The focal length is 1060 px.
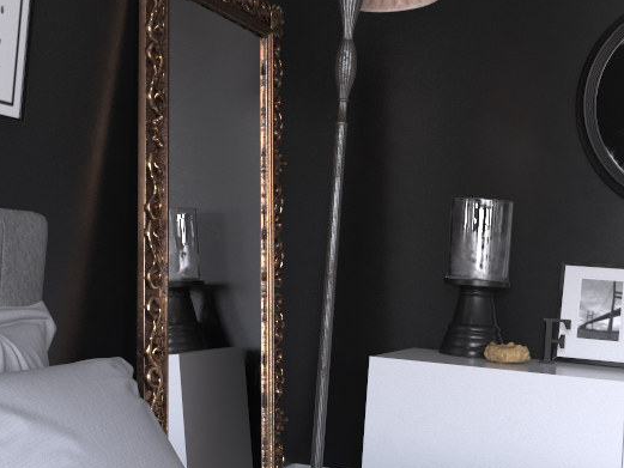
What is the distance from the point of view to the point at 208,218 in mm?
3606

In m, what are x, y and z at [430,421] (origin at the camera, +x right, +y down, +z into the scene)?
(0.42, 0.67, 3.79)

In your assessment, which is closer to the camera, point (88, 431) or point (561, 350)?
point (88, 431)

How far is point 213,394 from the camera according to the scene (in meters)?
3.61

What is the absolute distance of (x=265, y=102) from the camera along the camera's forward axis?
159 inches

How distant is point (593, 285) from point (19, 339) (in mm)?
2537

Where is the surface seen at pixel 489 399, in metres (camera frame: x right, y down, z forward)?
(0.62, 0.58, 3.72)

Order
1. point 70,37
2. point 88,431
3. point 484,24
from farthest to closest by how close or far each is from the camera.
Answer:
point 484,24 > point 70,37 > point 88,431

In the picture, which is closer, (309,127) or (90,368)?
(90,368)

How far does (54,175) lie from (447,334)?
1.84 meters

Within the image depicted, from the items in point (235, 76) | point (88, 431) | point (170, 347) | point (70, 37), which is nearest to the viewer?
point (88, 431)

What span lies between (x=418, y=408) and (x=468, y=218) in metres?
0.80

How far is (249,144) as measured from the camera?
392cm

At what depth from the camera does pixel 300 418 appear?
4689 millimetres

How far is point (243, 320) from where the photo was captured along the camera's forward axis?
383 cm

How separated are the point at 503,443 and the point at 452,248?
33.4 inches

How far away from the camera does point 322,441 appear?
10.2ft

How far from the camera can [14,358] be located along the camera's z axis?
2.27m

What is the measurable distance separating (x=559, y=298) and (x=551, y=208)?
38 cm

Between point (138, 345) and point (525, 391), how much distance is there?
1356mm

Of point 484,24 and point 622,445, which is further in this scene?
point 484,24

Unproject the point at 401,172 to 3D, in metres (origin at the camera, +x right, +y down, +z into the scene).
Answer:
(0.39, -0.26, 4.56)

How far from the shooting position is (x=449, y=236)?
13.9 feet
